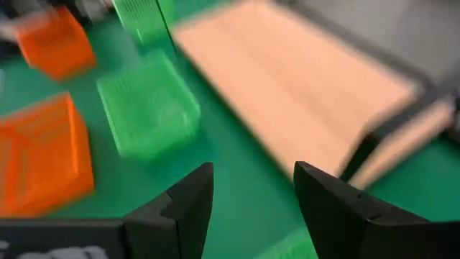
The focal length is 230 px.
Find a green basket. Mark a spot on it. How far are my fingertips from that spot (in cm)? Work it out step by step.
Where the fingertips would meet: at (253, 170), depth ~ 10.9 cm
Green basket: at (149, 101), depth ~ 38.4 cm
Forward = object depth - fingertip depth = 38.4 - 10.9 = 27.5 cm
Right of the fingertips ~ -14.5 cm
Down from the fingertips ~ -6.7 cm
Total distance = sqrt(forward**2 + right**2 + down**2) = sqrt(27.5**2 + (-14.5)**2 + (-6.7)**2) = 31.8 cm
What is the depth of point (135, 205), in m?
0.289
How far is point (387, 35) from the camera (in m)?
0.427
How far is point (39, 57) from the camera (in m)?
0.419
